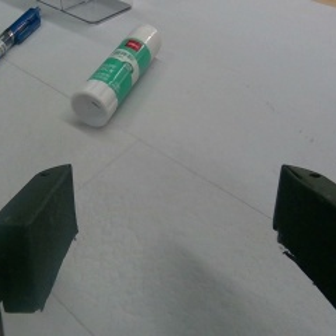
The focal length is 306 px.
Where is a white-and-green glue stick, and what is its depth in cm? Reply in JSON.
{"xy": [115, 75], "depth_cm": 18.7}
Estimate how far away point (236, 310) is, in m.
0.12
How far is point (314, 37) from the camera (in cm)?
28.3
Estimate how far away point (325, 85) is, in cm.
23.0
